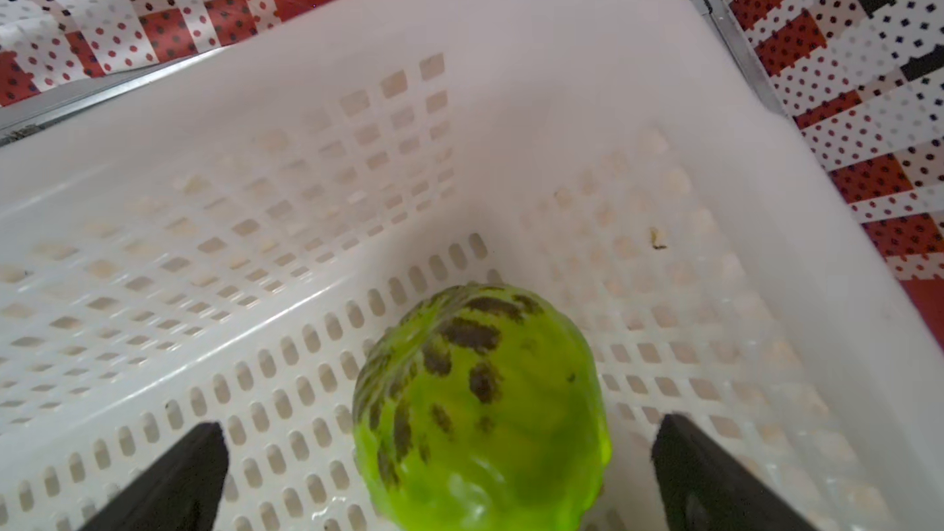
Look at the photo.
Can you see if the green custard apple at (476, 409) is left of the fingertips?
=> No
Determine if the end effector, advanced 3 cm along its pointing direction, would still be short of the white basket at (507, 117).
=> Yes
Alignment to the white basket, two components please: lateral and vertical. (Unit: centimetres) Round it. Just the number. Use signs: + is right and down.
=> [2, -5]
How far should I advance the hand so its fingertips are level with the green custard apple at (476, 409) in centimetres? Round it. Just the number.
=> 1
